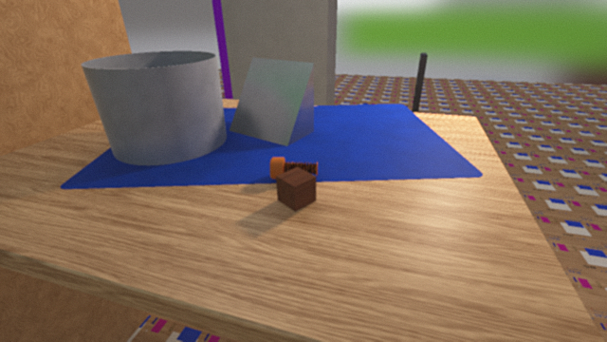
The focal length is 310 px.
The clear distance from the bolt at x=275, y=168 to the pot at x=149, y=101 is 5.4 in.
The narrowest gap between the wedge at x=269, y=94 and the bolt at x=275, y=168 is 3.9 in.
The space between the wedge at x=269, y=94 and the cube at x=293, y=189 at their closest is 5.9 in.
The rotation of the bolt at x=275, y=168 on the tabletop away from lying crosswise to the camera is 3°.
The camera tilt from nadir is 62°.
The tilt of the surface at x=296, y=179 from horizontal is 1°.
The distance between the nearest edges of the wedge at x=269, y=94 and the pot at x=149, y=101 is 0.4 in.
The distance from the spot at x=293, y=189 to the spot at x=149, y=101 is 10.0 in.
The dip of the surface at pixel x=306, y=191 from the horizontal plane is 90°.
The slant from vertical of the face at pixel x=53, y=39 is 0°.
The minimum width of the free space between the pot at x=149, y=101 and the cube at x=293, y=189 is 7.5 in.
